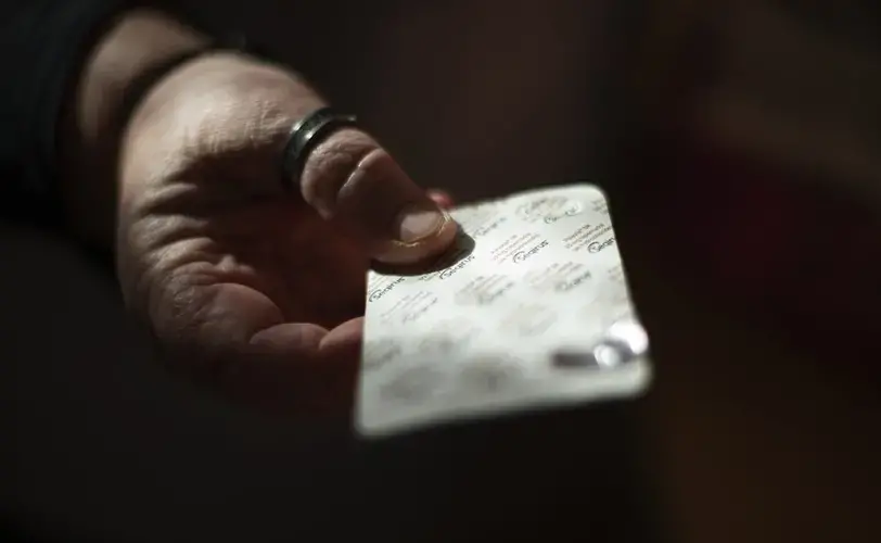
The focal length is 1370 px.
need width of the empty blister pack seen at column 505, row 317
Best guess: 6.3cm.
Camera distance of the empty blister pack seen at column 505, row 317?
Its depth is about 29.7cm.
